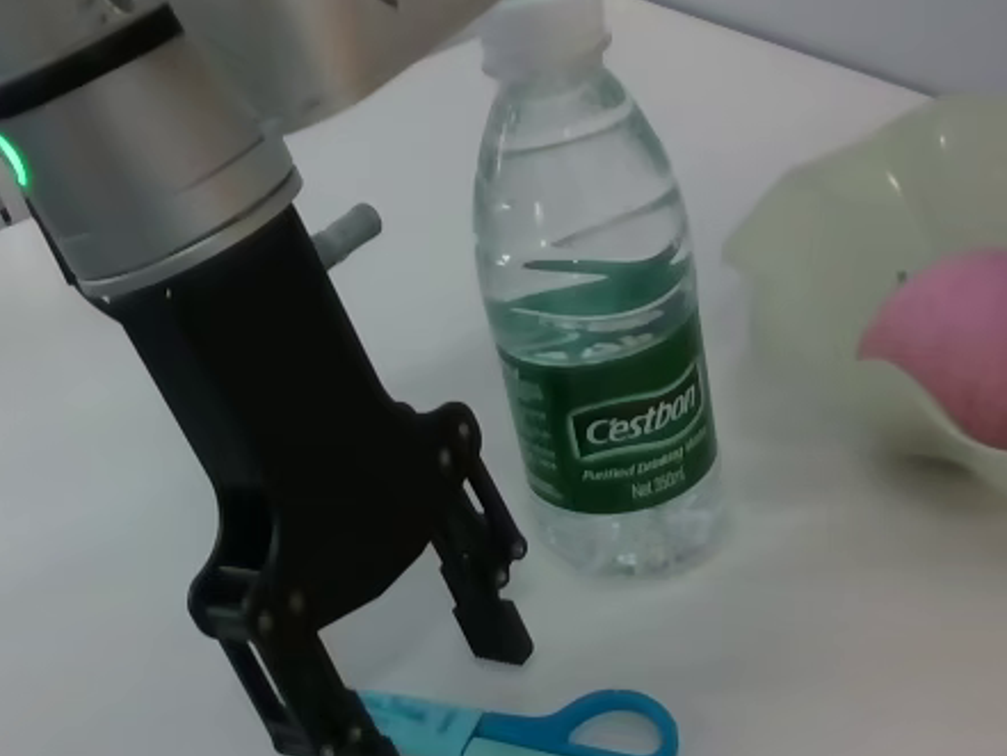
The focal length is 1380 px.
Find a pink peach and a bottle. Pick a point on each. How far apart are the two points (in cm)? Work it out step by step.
Pink peach: pixel (989, 343), depth: about 39.3 cm
Bottle: pixel (597, 359), depth: about 37.8 cm
Gap in the image plane: about 11.3 cm
Depth gap = 39.3 - 37.8 = 1.5 cm
Straight-line distance = sqrt(gap in the image plane^2 + depth gap^2) = sqrt(11.3^2 + 1.5^2) = 11.4 cm
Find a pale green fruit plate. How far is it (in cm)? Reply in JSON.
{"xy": [814, 243], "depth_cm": 47.7}
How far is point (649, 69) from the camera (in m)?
0.758
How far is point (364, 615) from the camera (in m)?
0.445
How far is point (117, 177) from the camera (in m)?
0.264
